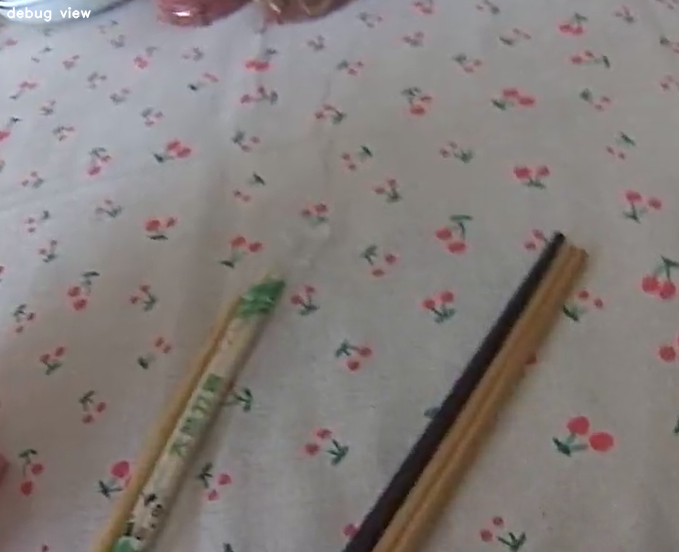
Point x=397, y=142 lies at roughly 11.4 inches from the camera.
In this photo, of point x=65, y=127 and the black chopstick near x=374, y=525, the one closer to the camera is the black chopstick near x=374, y=525.
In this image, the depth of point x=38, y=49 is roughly 16.2 inches.
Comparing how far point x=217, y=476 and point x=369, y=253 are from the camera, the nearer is point x=217, y=476.
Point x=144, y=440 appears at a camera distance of 9.0 inches.
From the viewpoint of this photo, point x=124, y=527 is 8.1 inches away.
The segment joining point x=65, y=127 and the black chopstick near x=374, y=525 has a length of 10.7 inches.
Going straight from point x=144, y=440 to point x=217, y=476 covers 1.3 inches.
